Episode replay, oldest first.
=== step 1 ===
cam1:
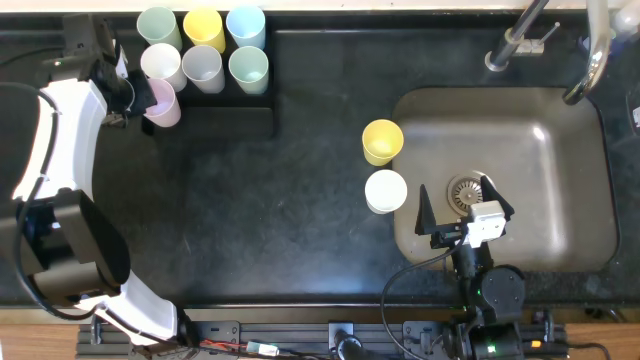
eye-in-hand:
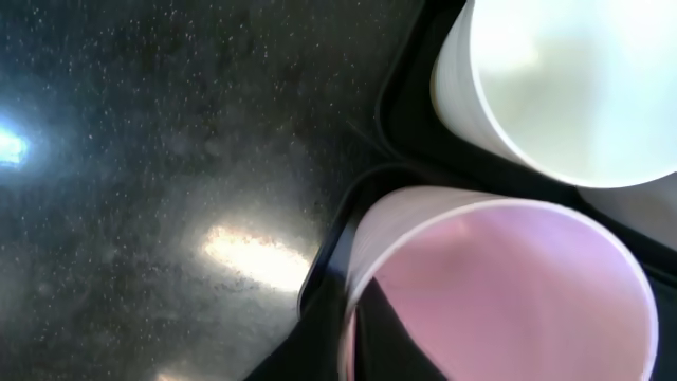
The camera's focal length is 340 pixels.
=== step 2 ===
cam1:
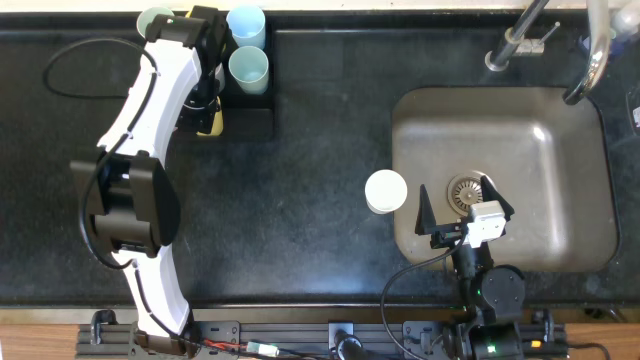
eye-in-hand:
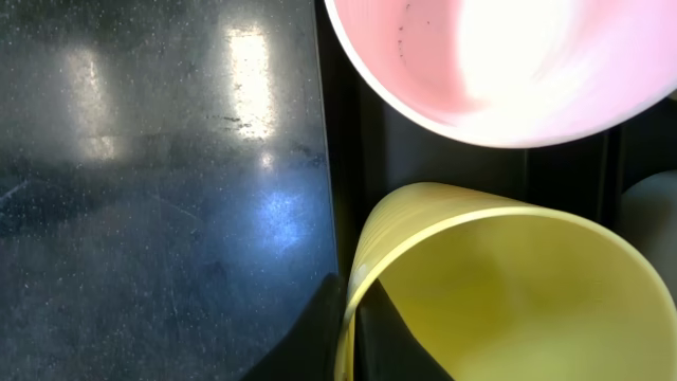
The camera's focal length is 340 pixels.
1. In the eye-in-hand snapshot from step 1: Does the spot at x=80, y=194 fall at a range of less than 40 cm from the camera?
yes
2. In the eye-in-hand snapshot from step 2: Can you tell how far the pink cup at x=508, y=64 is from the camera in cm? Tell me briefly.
Estimated at 13.6 cm.
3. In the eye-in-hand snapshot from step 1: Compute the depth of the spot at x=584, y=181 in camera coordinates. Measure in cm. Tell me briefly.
Depth: 8.8 cm.
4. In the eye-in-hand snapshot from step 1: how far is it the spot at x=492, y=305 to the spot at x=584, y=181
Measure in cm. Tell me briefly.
My estimate is 5.7 cm.
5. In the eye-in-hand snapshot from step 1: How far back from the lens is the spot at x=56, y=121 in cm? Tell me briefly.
17.8 cm or so.
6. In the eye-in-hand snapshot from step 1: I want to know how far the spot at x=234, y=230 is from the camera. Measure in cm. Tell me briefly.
It's 18.2 cm away.
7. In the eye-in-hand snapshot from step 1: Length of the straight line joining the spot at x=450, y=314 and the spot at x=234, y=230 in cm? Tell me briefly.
My estimate is 11.3 cm.
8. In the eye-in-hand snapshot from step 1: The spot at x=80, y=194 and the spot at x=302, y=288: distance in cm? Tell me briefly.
About 12.8 cm, straight-line.
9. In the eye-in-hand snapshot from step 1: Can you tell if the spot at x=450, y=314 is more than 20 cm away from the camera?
no
